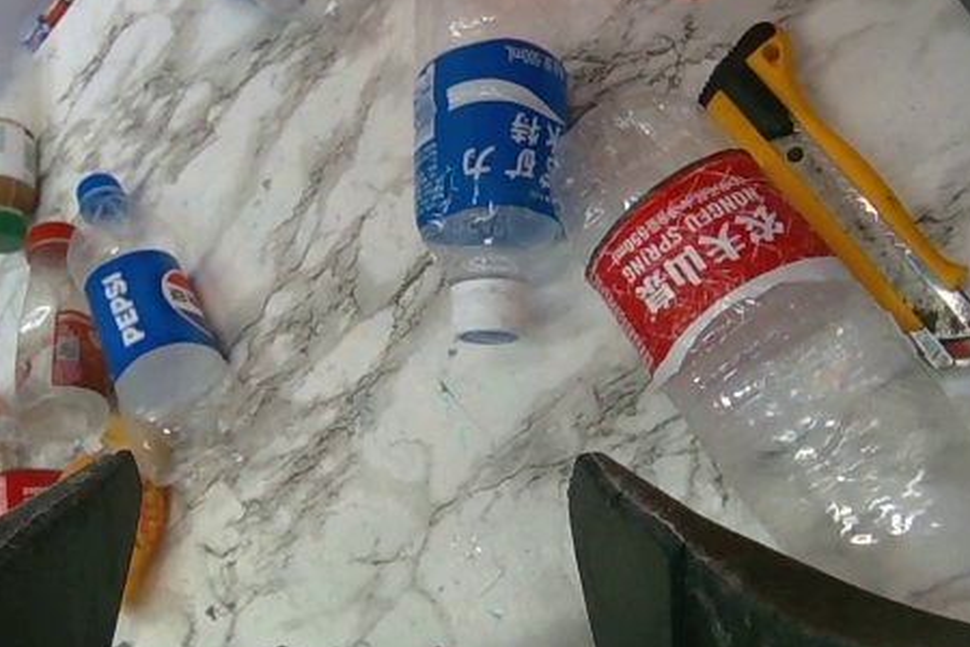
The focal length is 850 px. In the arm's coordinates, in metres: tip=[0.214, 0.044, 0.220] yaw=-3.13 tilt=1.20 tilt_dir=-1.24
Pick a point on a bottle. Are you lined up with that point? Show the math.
Bottle: pixel (792, 376)
Where the gripper would land if lowered straight down: (734, 510)
Gap right in the image: about 0.035 m
Gap up in the image: about 0.038 m
Image right, in the arm's axes = (cos(yaw), sin(yaw)) = (cos(-3.13), sin(-3.13)) = (-1.000, -0.012)
Image up, in the arm's axes = (-sin(yaw), cos(yaw)) = (0.012, -1.000)
Move = gap right * image right + gap up * image up = 0.035 * (-1.000, -0.012) + 0.038 * (0.012, -1.000) = (-0.035, -0.038) m
Target = tip + move = (0.214, 0.044) + (-0.035, -0.038) = (0.179, 0.006) m
Distance to move = sqrt((-0.035)^2 + (-0.038)^2) = 0.052 m
Lined up (within 0.02 m)? 0.052 >= 0.02, so no
